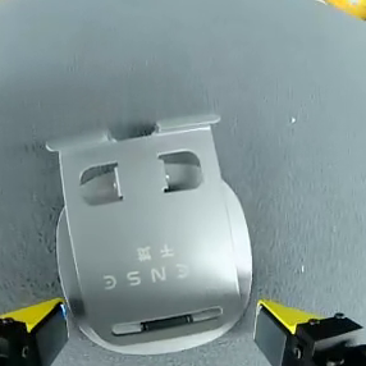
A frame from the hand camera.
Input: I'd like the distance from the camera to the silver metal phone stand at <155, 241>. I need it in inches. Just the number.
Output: 3.8
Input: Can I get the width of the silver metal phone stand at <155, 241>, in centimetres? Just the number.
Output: 8.3
